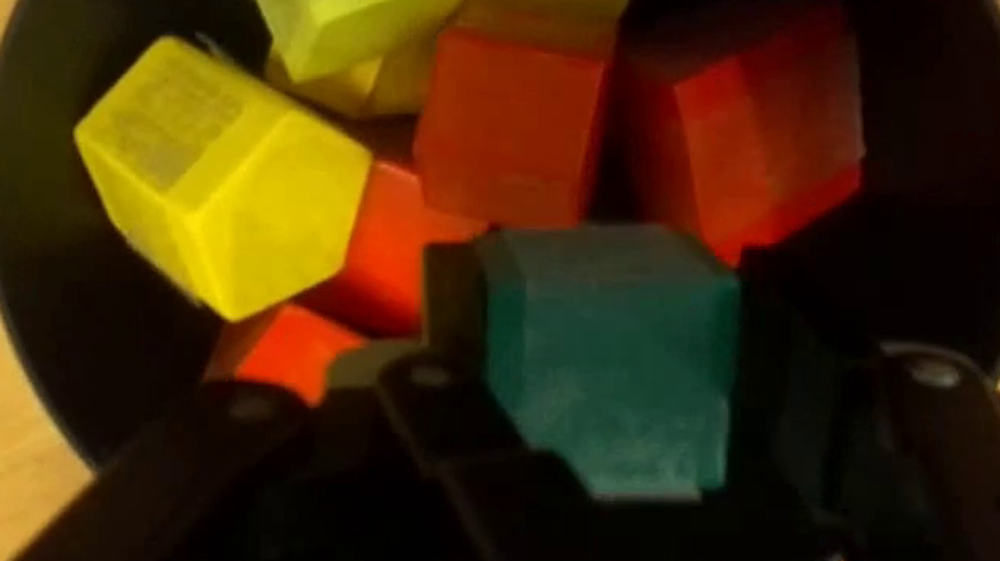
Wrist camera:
Suppose the red block near 738,86 gets flicked horizontally so it crosses the whole picture before leaving. Does it go left or right?

left

If you crop this photo a little at a time from the bottom edge, which of the red block near 738,86 or the yellow block near 225,173 gets cut off first?

the yellow block

If this photo were printed on thin paper and viewed through the back against a light, would the red block near 738,86 appear to the right or left of the yellow block near 225,173?

left

If one sentence says the yellow block near 225,173 is not left of centre and another says the yellow block near 225,173 is not right of centre, which sentence is wrong, the second or the first?

the first

